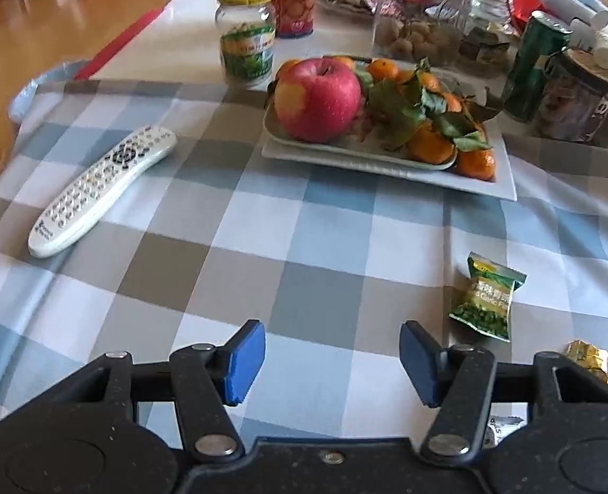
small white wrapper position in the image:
<505, 424>
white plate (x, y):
<384, 167>
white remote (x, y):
<103, 191>
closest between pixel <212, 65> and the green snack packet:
green snack packet
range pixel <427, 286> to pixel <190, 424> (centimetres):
26.1
